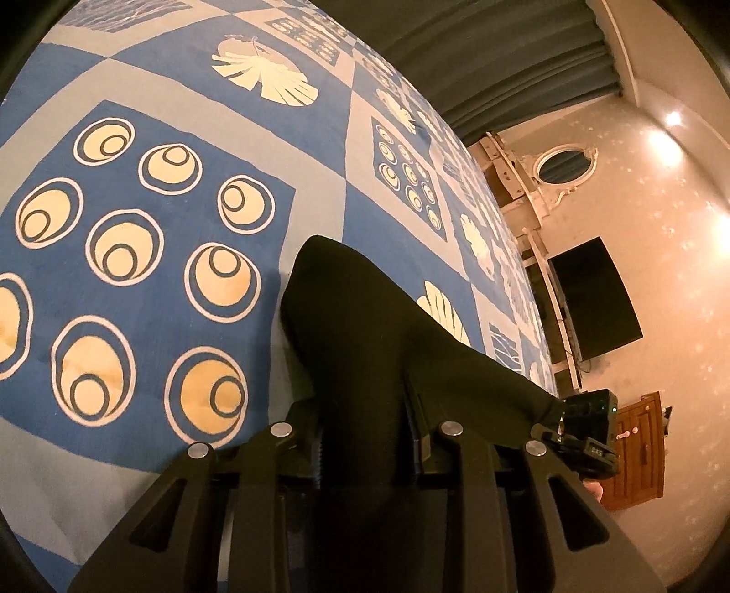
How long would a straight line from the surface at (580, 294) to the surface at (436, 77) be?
87.3 in.
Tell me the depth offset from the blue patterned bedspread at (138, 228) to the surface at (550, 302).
59.9 in.
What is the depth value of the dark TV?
55.4 in.
